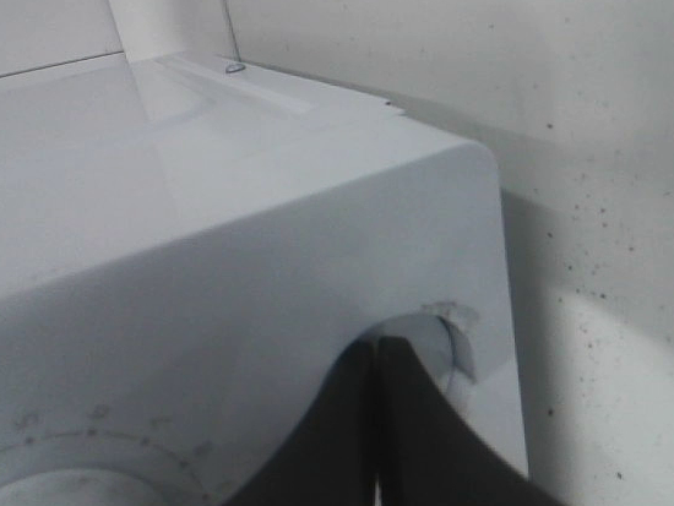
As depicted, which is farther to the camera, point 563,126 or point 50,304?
point 563,126

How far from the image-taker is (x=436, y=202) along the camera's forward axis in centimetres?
10.5

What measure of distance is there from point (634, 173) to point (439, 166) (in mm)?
33

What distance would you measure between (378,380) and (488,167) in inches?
1.66

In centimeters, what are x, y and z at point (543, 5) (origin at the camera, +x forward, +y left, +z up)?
(11.1, -3.8, 4.6)

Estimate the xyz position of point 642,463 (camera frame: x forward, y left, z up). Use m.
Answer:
(0.120, -0.059, -0.041)

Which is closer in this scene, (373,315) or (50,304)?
(50,304)

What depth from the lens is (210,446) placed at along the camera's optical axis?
0.334ft

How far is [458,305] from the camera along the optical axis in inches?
4.45

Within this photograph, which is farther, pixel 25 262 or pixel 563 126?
pixel 563 126

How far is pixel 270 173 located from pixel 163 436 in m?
0.049

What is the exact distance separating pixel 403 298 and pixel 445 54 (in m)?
0.070

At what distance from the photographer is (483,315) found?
0.116 metres

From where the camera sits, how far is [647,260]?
0.104 metres

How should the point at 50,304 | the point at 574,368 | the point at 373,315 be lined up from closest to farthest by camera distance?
the point at 50,304, the point at 373,315, the point at 574,368

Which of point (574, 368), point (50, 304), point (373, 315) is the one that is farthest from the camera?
point (574, 368)

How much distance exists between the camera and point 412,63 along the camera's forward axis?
16.3cm

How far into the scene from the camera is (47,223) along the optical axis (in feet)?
0.351

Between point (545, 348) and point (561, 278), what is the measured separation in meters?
0.021

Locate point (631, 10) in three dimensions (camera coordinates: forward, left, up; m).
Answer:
(0.093, -0.046, 0.038)

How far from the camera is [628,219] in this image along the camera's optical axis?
106mm

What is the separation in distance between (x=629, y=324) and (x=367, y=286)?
0.050 meters

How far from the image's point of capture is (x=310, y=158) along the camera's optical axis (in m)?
0.122
